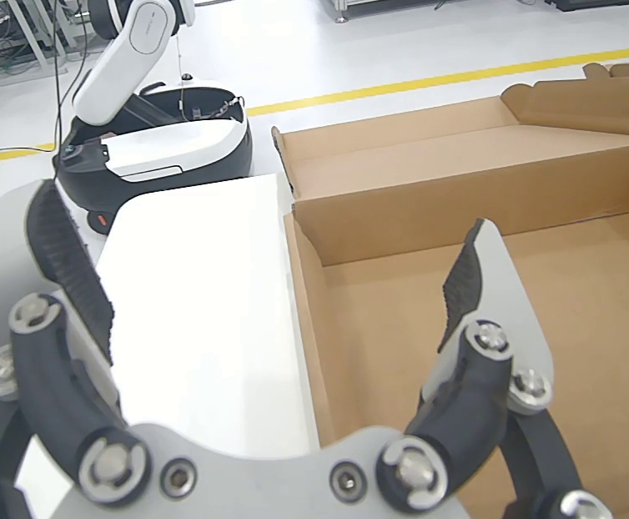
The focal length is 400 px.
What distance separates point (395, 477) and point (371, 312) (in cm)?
26.2

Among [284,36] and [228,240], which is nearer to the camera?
[228,240]

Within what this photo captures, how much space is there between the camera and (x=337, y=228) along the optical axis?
1.119 ft

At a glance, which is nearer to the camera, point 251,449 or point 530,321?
point 530,321

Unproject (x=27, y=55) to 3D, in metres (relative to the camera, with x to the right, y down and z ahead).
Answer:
(-2.483, -1.748, 2.933)

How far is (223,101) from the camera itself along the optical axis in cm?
150.5

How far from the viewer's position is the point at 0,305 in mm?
77

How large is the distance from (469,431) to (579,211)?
0.356 m

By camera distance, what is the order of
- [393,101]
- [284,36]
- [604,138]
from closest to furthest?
[604,138]
[393,101]
[284,36]

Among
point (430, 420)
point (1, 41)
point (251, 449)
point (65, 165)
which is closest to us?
point (430, 420)

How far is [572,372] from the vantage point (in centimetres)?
28.2

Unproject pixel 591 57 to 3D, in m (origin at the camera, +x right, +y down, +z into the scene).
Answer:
(1.421, -1.020, 2.030)

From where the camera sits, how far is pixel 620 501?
0.233 metres

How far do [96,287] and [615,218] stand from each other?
0.414 m

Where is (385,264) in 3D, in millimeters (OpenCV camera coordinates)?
(61, 3, 357)

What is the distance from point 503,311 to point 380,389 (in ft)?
0.653

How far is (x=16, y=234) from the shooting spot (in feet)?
0.257

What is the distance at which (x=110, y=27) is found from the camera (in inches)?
41.59

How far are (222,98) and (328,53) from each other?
3.867 ft

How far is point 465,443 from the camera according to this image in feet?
0.238

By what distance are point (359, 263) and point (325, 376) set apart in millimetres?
151

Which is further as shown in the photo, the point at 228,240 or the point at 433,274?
the point at 228,240

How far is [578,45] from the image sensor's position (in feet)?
6.983
